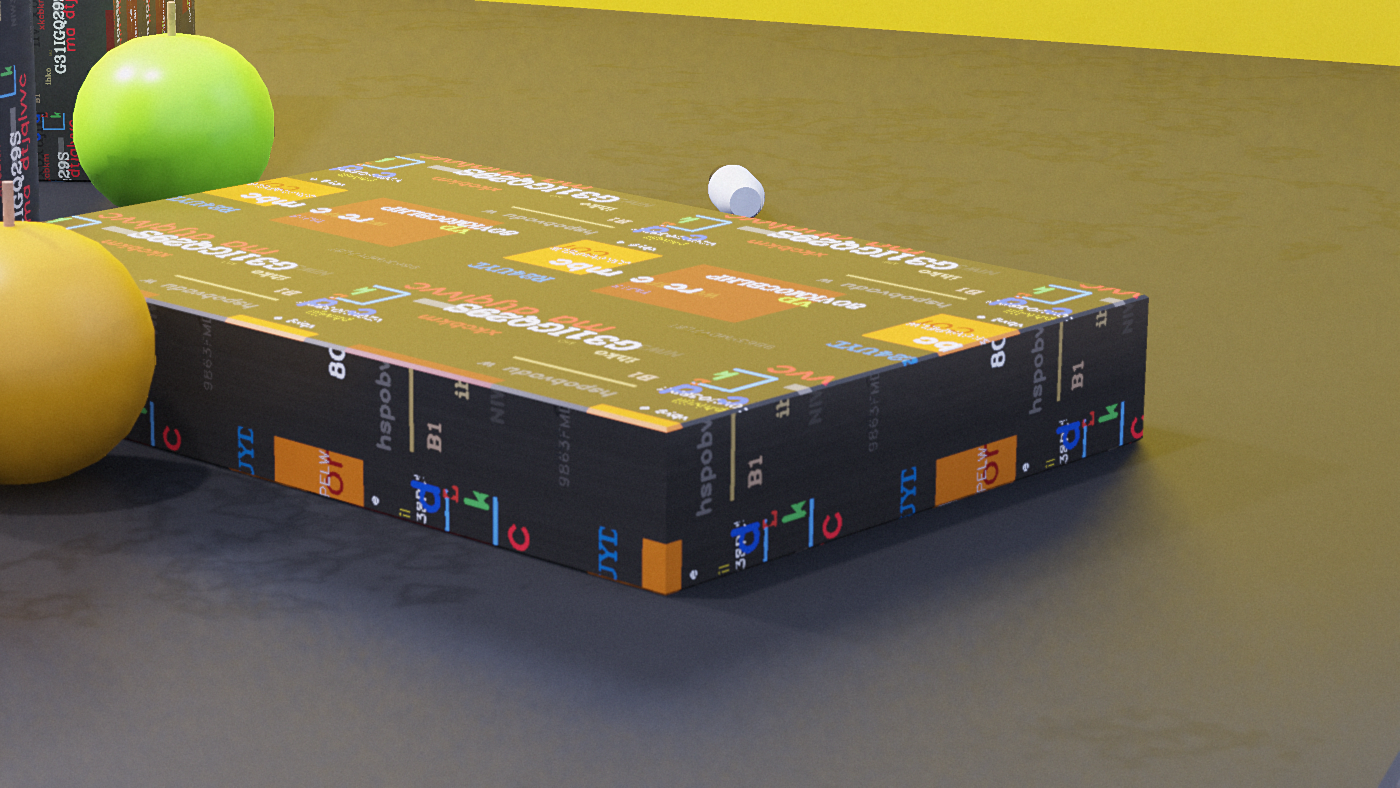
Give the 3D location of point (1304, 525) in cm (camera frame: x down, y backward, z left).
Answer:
(2.9, -81.3, -13.5)

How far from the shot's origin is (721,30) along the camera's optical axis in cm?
148.5

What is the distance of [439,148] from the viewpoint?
1232 mm

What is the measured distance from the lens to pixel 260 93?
1104 mm

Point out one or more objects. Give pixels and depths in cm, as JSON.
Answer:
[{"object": "box", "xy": [605, 364], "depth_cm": 79.9}]

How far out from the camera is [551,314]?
2.768 feet

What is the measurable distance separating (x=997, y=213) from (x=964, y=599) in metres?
0.395

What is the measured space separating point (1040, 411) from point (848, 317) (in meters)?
0.050

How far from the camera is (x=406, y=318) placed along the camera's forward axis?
838 mm

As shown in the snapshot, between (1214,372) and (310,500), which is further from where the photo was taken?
(1214,372)

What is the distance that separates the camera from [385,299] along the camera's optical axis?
2.810ft

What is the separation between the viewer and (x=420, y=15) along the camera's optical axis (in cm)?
151.5

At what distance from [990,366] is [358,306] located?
0.486ft

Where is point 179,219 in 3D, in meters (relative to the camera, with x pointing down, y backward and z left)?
(-0.045, -0.941, 0.135)

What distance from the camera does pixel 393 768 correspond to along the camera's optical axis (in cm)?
65.8

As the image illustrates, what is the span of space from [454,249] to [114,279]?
0.375ft

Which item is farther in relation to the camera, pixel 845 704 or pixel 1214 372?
pixel 1214 372

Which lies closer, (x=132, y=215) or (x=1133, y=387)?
(x=1133, y=387)
